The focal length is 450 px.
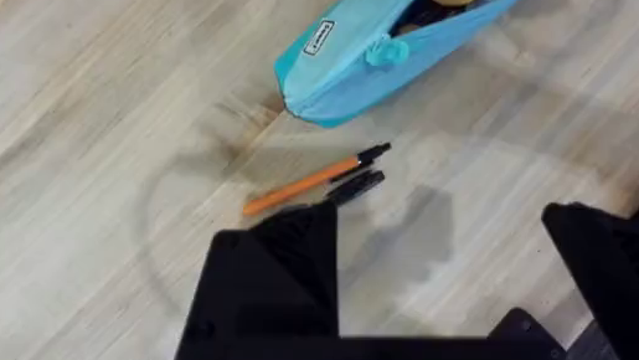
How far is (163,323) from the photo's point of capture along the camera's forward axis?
1.302 ft

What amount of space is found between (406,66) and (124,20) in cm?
24.7

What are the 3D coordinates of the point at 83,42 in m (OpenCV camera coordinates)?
(-0.202, -0.118, 0.397)

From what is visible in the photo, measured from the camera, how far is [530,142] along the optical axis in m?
0.434

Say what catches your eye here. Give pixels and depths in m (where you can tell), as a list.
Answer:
- dark pen [357, 185]: 0.408 m
- orange pen [305, 184]: 0.405 m
- bag [398, 32]

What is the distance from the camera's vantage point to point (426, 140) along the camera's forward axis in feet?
1.390

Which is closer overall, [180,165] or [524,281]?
[180,165]

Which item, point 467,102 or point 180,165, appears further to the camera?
point 467,102

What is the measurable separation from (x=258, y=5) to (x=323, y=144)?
5.44 inches

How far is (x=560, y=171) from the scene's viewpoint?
436 mm

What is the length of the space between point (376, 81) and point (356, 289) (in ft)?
0.616

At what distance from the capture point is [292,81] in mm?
372

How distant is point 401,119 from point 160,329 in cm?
28.4

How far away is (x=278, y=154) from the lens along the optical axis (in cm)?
41.0

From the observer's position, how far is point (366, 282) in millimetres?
415

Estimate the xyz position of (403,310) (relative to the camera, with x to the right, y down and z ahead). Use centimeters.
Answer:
(7.9, 12.2, 41.8)

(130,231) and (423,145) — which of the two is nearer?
(130,231)

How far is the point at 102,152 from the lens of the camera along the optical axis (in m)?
0.396
